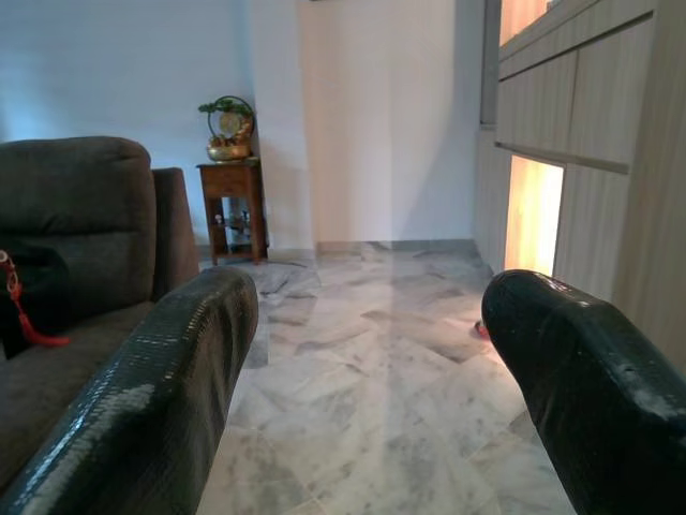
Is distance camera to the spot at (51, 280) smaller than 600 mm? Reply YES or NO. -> NO
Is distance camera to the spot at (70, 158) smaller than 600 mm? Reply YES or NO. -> NO
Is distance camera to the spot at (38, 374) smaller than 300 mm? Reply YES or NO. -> NO
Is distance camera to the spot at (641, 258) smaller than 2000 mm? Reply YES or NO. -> YES
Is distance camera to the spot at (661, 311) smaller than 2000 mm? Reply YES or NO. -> YES
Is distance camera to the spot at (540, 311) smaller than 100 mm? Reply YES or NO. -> YES
